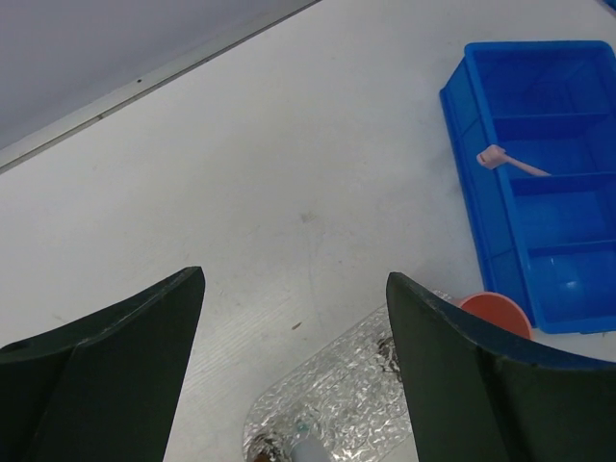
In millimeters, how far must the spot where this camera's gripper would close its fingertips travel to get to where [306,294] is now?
294

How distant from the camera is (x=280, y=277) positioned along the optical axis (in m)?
0.442

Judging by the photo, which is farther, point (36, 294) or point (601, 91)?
point (601, 91)

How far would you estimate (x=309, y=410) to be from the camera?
0.403m

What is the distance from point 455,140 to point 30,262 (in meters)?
0.539

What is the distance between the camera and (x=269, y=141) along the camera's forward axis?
1.607 feet

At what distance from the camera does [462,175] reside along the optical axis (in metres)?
0.494

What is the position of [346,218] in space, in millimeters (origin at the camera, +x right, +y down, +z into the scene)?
(50, -21, 470)

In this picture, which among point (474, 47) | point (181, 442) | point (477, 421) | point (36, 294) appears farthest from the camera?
point (474, 47)

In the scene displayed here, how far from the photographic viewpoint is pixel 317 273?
0.447m

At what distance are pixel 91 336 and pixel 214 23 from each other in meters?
0.565

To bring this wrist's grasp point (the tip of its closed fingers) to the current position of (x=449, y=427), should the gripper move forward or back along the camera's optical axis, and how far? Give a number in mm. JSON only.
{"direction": "back", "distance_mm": 67}

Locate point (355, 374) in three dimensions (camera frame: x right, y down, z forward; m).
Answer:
(0.055, 0.154, 0.417)

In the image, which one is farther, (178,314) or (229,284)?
(229,284)

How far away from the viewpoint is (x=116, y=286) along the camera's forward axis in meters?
0.422

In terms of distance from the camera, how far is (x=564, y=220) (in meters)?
0.493

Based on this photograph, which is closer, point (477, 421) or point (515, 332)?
point (477, 421)

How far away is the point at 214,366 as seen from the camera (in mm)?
408

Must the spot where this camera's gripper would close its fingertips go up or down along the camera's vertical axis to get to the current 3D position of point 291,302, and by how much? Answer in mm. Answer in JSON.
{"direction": "down", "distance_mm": 60}

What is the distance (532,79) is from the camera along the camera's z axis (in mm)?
524

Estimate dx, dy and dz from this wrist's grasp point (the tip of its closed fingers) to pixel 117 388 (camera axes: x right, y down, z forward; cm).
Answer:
(-3.8, 1.8, -6.5)

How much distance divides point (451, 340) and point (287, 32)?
56.2 centimetres

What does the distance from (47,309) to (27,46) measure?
28.1cm

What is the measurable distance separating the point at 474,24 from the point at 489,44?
0.149m

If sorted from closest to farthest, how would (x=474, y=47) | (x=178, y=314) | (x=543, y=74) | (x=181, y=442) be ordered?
(x=178, y=314), (x=181, y=442), (x=474, y=47), (x=543, y=74)

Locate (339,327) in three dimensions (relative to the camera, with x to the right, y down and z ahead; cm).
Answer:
(3.8, 10.5, 43.1)

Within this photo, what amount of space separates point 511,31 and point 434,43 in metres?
0.133
